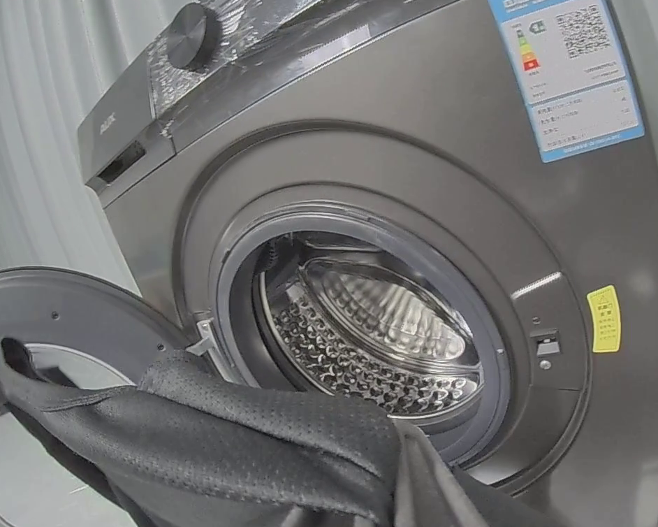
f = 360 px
**Looking at this photo, what's the depth of the spot at (63, 52)? Answer in a sentence.**
The depth is 119.1 cm.

**Estimate the camera's range to the spot at (93, 148). Answer in a sentence.**
The camera is 41.8 cm from the spot at (93, 148).

**distance from camera to the spot at (655, 518)? Answer in a sentence.**
It's about 25.0 cm away.

**Measure how far the spot at (141, 279) and the spot at (215, 280) are from each other. Tell me briefly.**
Estimated: 15.8 cm.

**Estimate depth: the spot at (141, 279). Tell me briefly.**
48.4 cm, roughly.

**Compute the depth of the spot at (215, 280) in camera coordinates. Tell me briefly.**
Estimated at 40.3 cm.

**I need to know which of the spot at (193, 200) and the spot at (43, 210) is farther from the camera. Answer in a sentence.**
The spot at (43, 210) is deeper.

**The spot at (93, 148) and the spot at (43, 210): distance? Answer in a sentence.**
That's roughly 179.8 cm.

